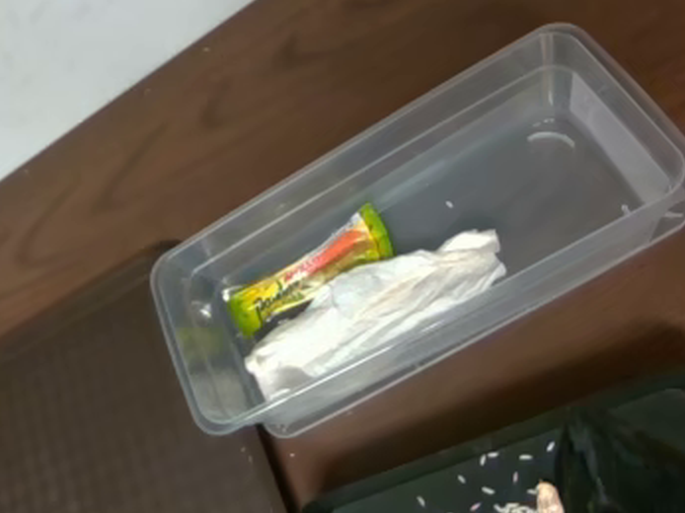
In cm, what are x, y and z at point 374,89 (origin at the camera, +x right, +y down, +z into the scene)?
(2.5, -14.0, 54.3)

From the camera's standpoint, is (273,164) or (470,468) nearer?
(470,468)

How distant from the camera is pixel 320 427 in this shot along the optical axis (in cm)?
47.9

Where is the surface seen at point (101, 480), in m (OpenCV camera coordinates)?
(-0.200, 0.187, 0.517)

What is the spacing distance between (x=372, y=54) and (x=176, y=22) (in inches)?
7.59

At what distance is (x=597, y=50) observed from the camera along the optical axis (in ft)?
1.359

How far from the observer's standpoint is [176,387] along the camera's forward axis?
0.519m

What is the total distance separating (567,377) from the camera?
0.443 meters

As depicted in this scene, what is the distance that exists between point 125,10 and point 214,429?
15.08 inches

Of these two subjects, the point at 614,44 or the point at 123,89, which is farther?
the point at 123,89

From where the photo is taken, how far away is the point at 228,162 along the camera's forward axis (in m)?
0.567

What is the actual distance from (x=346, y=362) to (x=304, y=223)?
11.0 centimetres

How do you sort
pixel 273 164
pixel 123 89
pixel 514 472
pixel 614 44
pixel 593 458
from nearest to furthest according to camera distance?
1. pixel 593 458
2. pixel 514 472
3. pixel 614 44
4. pixel 273 164
5. pixel 123 89

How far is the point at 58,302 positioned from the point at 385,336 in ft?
1.054

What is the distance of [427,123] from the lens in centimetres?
47.9

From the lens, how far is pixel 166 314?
0.430 meters

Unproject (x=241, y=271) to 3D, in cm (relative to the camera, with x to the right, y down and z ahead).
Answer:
(-8.1, 1.2, 50.4)

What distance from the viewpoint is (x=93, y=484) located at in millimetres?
518

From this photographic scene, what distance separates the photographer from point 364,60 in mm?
553

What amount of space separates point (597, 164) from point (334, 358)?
0.733 ft

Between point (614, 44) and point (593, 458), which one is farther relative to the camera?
point (614, 44)

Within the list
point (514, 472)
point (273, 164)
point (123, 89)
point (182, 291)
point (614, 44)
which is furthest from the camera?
point (123, 89)

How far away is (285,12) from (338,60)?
3.28 inches
